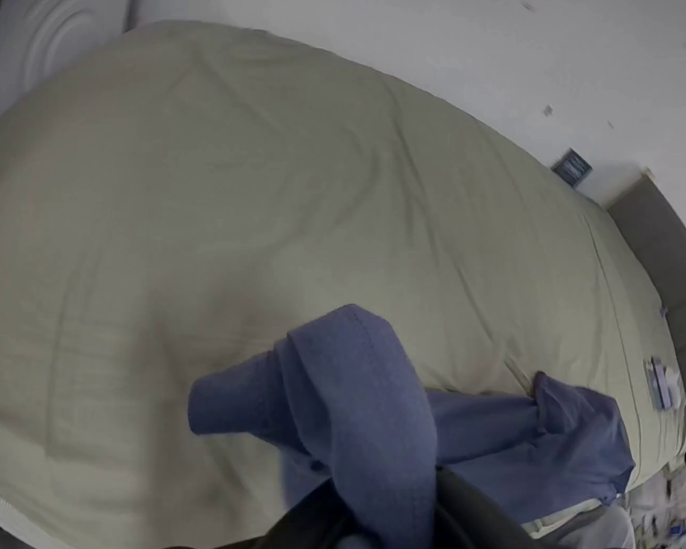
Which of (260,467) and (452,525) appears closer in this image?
(452,525)

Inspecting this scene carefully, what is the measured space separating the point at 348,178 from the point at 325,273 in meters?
0.169

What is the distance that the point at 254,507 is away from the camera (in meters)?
0.167

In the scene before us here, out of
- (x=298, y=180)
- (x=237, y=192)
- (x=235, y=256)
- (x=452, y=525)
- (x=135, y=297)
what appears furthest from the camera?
(x=298, y=180)

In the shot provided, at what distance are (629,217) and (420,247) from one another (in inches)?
49.70

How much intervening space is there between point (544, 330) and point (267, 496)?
1.367 ft

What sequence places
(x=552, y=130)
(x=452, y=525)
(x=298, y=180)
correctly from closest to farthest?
(x=452, y=525) < (x=298, y=180) < (x=552, y=130)

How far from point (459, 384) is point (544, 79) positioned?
1.154 metres

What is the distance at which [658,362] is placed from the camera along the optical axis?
482mm

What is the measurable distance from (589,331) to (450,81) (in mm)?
931

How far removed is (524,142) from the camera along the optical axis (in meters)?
1.008

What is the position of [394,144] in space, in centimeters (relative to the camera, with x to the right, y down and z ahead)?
(8.6, -24.0, 51.8)

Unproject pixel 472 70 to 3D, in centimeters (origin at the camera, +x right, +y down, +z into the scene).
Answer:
(40.5, -73.8, 84.0)

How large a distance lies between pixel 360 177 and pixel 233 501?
40.4cm

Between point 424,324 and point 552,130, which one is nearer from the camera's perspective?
point 424,324

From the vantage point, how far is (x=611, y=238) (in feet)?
2.609

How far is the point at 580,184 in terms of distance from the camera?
1.075 metres

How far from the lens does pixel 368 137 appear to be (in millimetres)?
502

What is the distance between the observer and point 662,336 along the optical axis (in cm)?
56.6

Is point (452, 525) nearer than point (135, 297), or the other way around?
point (452, 525)

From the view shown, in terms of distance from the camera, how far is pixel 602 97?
2.450 feet

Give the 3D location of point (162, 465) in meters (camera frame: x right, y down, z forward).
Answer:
(-0.139, 0.128, 0.165)

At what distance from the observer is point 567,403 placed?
0.251 m
